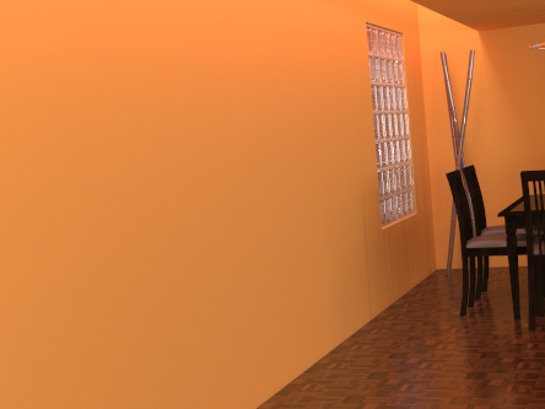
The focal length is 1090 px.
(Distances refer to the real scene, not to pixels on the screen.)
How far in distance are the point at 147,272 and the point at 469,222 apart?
3266 mm

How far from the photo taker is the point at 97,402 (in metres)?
3.11

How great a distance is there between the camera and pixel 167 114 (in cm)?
371

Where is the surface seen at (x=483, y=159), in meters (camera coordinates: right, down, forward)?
(1.52, -0.33, 8.07)

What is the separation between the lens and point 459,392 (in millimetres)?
4399

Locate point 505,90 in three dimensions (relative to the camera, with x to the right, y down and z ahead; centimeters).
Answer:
(166, -82, 798)

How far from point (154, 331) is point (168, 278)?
0.21m

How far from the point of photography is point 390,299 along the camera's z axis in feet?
22.1

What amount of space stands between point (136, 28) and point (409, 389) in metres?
1.93

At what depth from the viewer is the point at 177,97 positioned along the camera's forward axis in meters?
3.80

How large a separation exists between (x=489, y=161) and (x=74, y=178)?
5.44 metres

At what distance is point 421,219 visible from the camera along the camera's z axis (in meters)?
7.80

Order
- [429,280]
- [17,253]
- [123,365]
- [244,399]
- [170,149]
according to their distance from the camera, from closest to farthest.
[17,253], [123,365], [170,149], [244,399], [429,280]

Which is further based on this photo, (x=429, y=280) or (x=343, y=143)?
(x=429, y=280)

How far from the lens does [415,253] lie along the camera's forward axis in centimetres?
753

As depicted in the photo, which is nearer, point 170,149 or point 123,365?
point 123,365

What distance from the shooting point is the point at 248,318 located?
4.34 metres

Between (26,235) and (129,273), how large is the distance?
608 millimetres

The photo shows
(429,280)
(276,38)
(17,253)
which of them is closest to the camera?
(17,253)

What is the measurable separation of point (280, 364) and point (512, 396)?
0.97 m

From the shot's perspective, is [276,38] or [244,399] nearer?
[244,399]

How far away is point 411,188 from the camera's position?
300 inches

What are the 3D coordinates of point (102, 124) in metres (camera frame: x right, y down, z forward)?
(-0.51, -0.24, 3.25)
